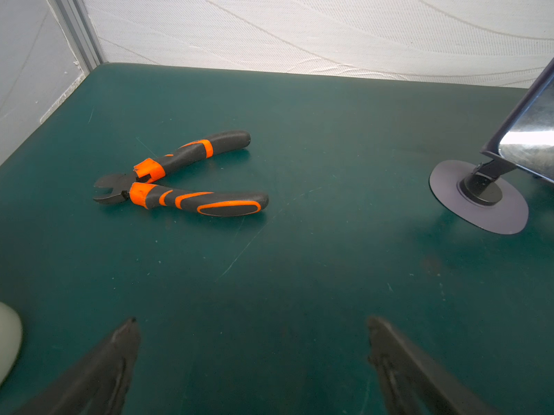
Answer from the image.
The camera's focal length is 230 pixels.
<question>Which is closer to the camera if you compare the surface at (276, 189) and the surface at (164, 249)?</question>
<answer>The surface at (164, 249)</answer>
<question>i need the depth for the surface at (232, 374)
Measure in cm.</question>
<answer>14.0 centimeters</answer>
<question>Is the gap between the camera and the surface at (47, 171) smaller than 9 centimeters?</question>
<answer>No</answer>
